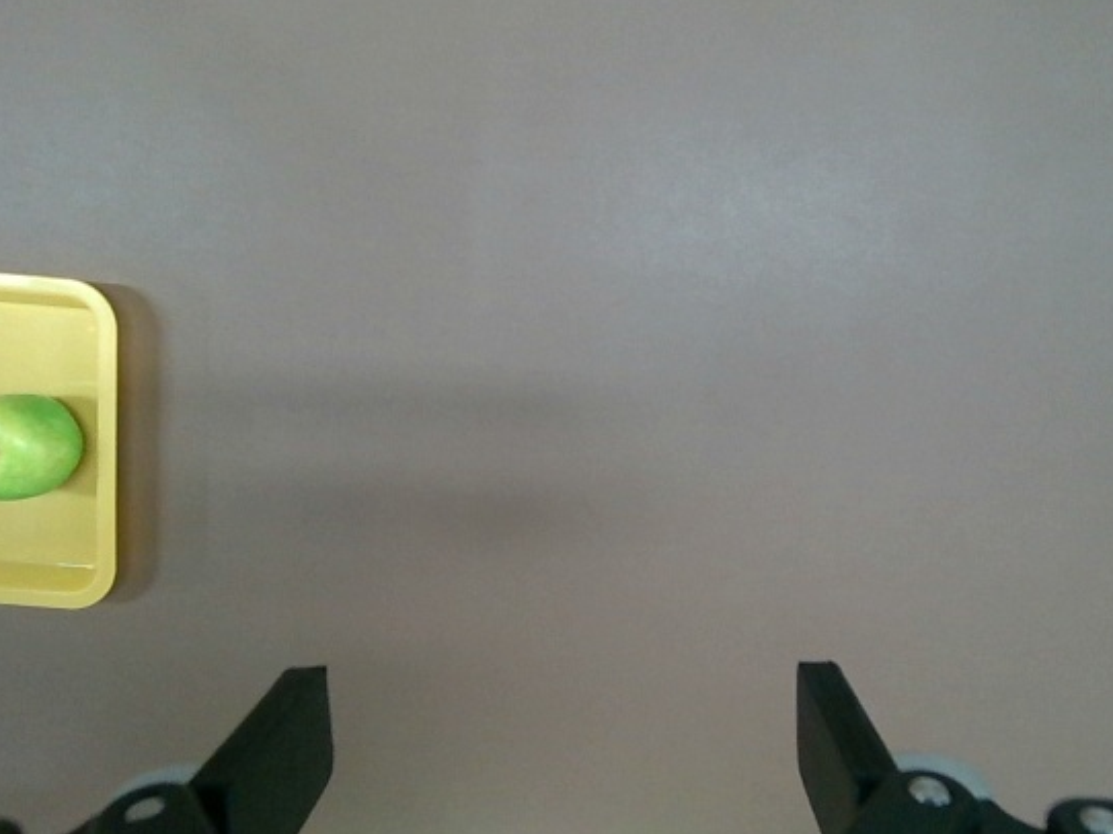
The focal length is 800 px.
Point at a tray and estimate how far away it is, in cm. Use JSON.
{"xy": [103, 450], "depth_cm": 61.2}
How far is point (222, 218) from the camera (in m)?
0.62
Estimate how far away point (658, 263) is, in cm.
62.7
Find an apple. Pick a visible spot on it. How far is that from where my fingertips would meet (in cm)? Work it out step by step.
Where the fingertips would meet: at (564, 679), depth ≈ 16.4 cm
Apple: at (19, 446), depth ≈ 57.3 cm
Forward = object depth - fingertip depth = 57.3 - 16.4 = 40.9 cm
Right of the fingertips ≈ -42.4 cm
Down from the fingertips ≈ -1.8 cm
Distance = sqrt(forward^2 + right^2 + down^2) = sqrt(40.9^2 + (-42.4)^2 + (-1.8)^2) = 58.9 cm
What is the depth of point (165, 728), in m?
0.67
